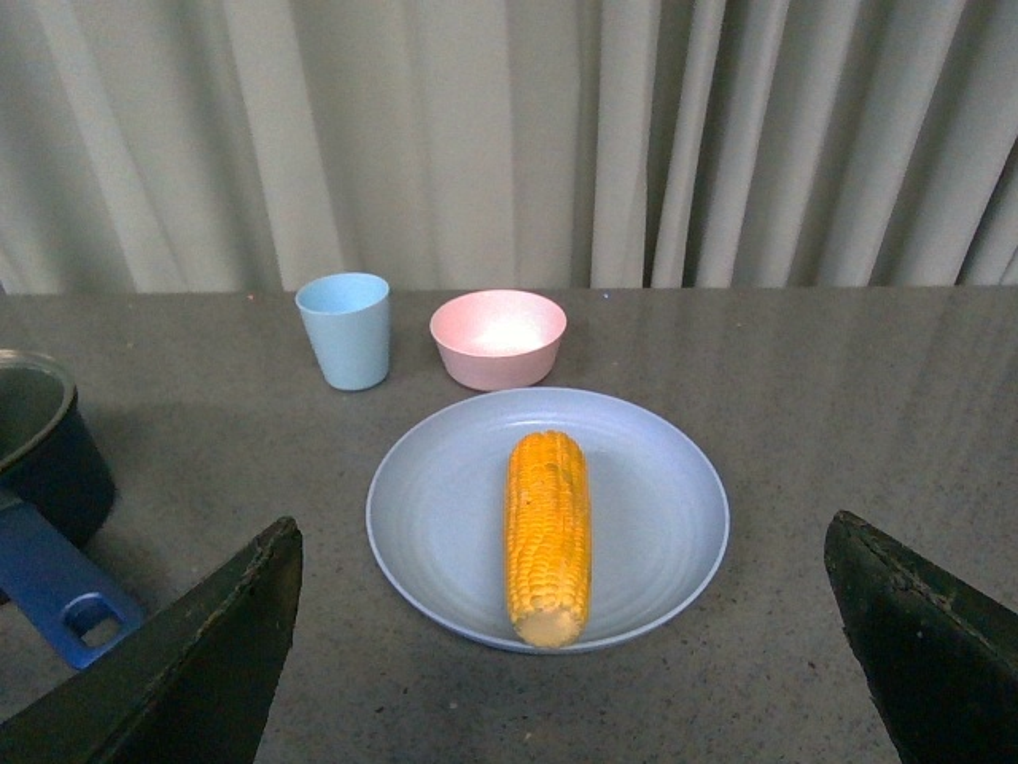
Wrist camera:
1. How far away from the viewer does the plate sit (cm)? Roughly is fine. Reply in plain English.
Maybe 42 centimeters.
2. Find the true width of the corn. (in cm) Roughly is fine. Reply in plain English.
Around 5 centimeters across.
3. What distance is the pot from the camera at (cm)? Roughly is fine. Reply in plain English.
Somewhere near 38 centimeters.
